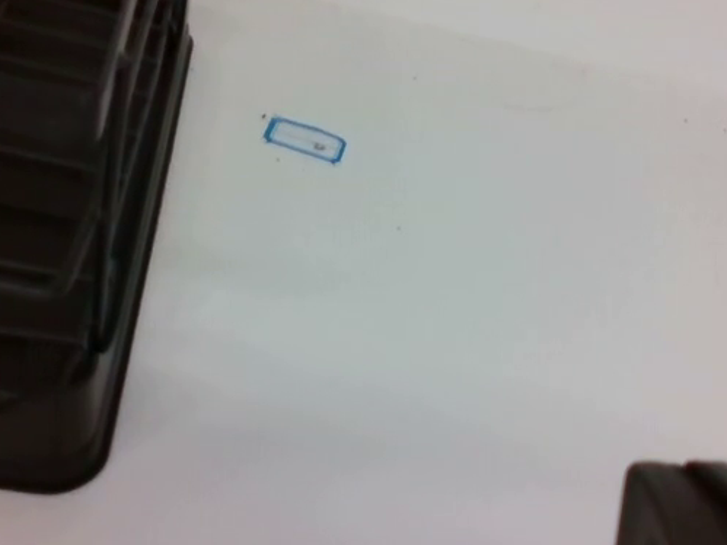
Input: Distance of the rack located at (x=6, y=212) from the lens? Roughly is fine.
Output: Roughly 29 cm.
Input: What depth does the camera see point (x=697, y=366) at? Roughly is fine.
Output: Roughly 37 cm.
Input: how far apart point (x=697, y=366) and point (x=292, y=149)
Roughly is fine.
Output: Roughly 20 cm.
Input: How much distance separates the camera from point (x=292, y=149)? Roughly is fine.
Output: Roughly 41 cm.
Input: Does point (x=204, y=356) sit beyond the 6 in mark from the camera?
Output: Yep.
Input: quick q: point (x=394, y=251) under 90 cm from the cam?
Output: Yep.
